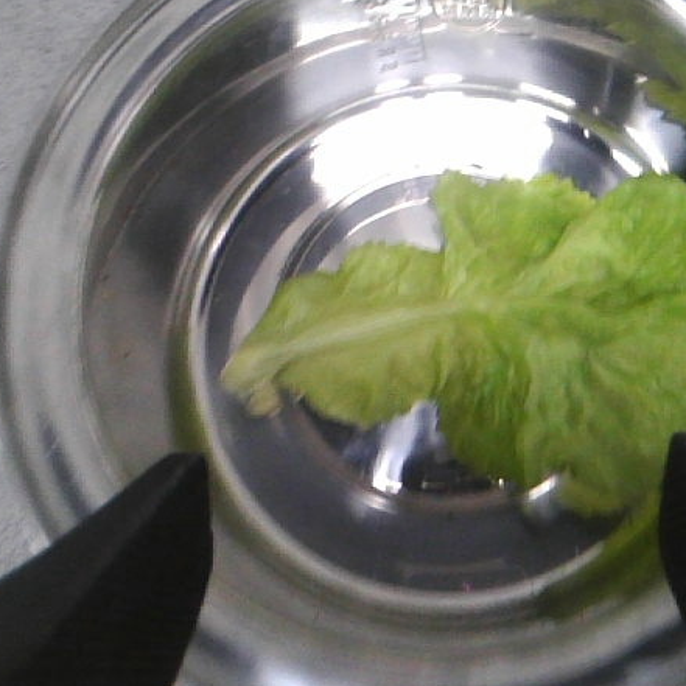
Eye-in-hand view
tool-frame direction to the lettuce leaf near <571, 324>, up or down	down
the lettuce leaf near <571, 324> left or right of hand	right
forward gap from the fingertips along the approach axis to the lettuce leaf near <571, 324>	124mm
